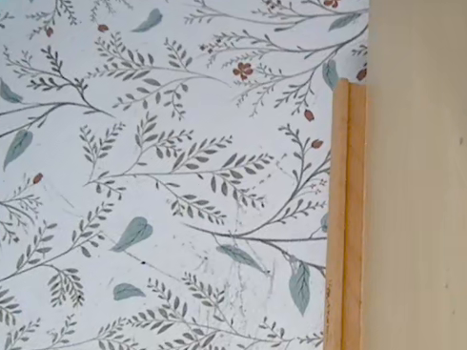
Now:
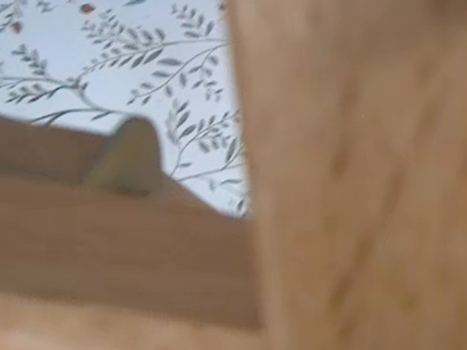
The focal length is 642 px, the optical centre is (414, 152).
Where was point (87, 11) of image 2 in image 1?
[102, 30]
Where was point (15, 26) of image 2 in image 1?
[48, 30]
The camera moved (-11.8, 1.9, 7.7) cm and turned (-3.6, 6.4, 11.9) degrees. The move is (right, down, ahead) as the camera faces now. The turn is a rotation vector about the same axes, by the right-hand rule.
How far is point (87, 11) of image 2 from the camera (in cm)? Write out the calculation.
In image 1: (102, 30)
Lens distortion: small, but non-square pixels can throw off triangulation
Estimated depth ≈ 41.1 cm
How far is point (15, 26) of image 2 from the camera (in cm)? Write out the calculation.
In image 1: (48, 30)
Lens distortion: small, but non-square pixels can throw off triangulation
Estimated depth ≈ 40.6 cm
